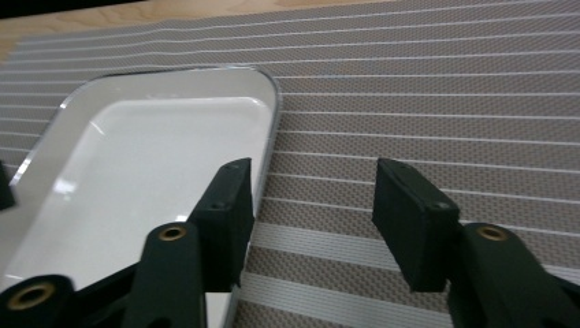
Is the surface at (x=268, y=14) farther from the camera than the surface at (x=579, y=222)? (yes/no) Answer: yes
Estimate how far the surface at (x=78, y=66) lies from the surface at (x=189, y=126) in the physical scene. Answer: 147 millimeters
Depth-wise, which is further back, the surface at (x=543, y=182) or the surface at (x=78, y=66)? Answer: the surface at (x=78, y=66)
Which is farther from the spot the photo was taken from, the surface at (x=320, y=123) or the surface at (x=189, y=126)? Answer: the surface at (x=189, y=126)
I'm wondering how far the surface at (x=320, y=123) is from the surface at (x=268, y=14). Answer: 105 millimeters
